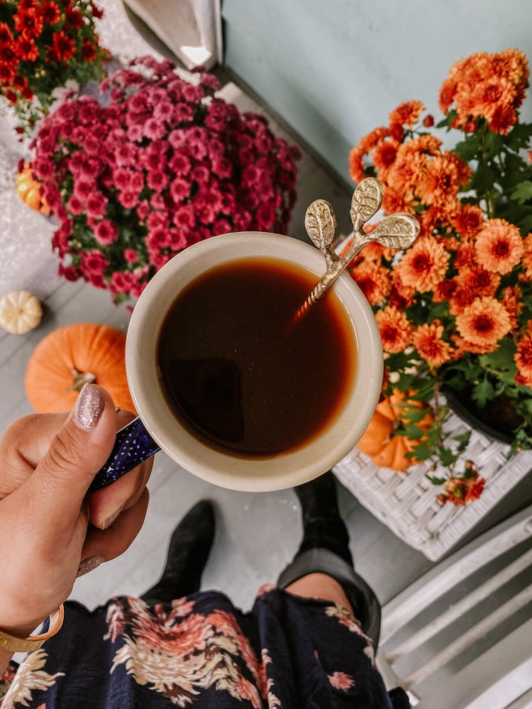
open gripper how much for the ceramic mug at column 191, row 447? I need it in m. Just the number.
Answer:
0.095
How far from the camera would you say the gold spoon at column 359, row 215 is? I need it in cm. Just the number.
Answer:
24.8
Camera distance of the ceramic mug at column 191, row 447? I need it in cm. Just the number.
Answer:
24.9
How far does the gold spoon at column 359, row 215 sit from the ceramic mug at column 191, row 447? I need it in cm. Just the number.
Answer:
10.2
